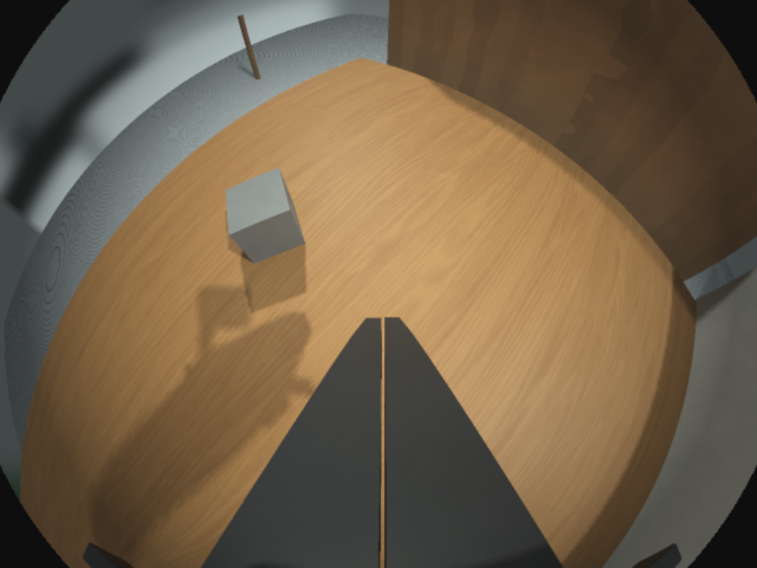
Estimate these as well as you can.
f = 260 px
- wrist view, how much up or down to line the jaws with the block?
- up by 1.4 inches
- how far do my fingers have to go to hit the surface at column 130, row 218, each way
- left by 15.4 inches, then up by 2.0 inches, then forward by 7.6 inches
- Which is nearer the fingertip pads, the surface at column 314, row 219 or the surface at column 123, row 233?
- the surface at column 314, row 219
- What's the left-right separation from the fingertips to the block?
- left by 3.8 inches
